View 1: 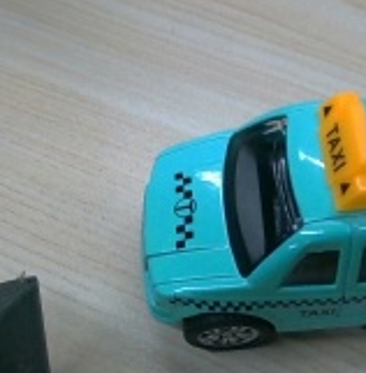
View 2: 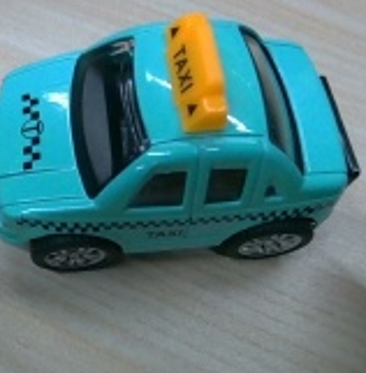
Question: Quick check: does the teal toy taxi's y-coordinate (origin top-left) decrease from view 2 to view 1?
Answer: no

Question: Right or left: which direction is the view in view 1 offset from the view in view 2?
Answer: left

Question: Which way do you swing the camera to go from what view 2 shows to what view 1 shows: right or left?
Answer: left

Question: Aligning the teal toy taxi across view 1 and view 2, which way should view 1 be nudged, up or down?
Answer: up

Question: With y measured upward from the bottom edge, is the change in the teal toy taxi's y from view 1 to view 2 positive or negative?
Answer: positive

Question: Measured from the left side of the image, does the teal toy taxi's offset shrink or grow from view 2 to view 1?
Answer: grow

